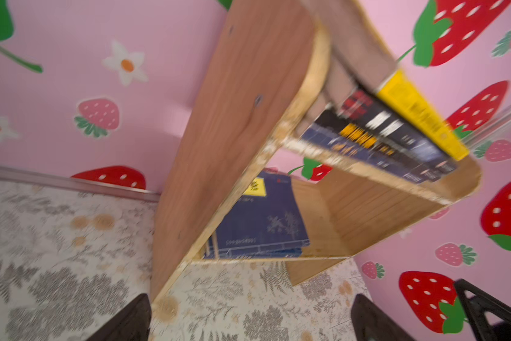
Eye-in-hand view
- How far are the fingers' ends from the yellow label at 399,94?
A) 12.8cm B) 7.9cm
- A
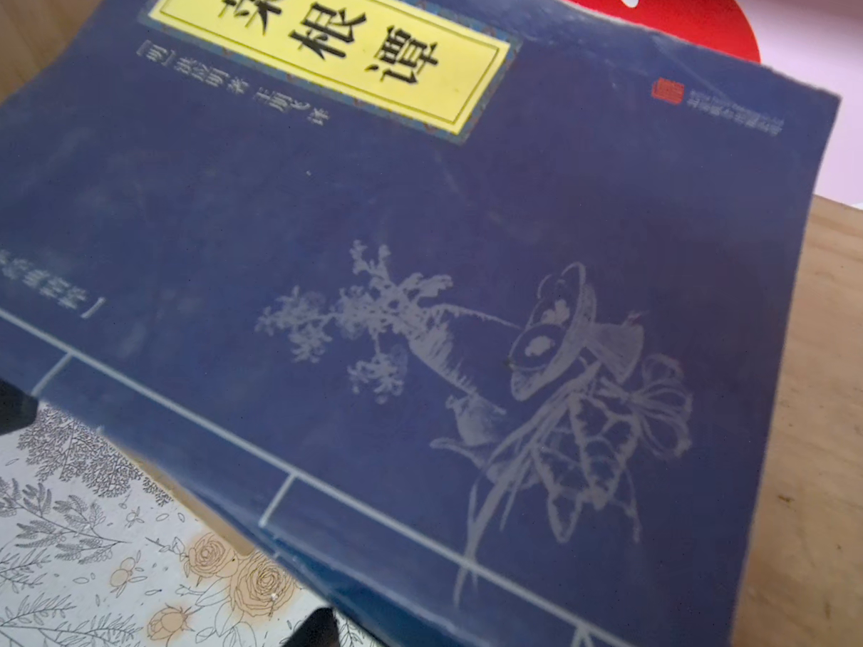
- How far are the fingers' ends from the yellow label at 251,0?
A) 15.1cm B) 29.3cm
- A
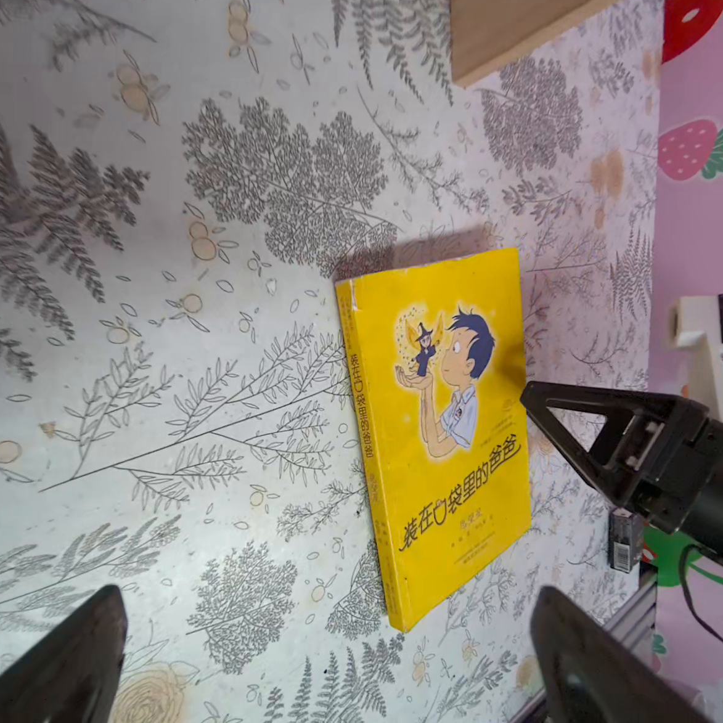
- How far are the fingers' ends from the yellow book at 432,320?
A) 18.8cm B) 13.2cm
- A
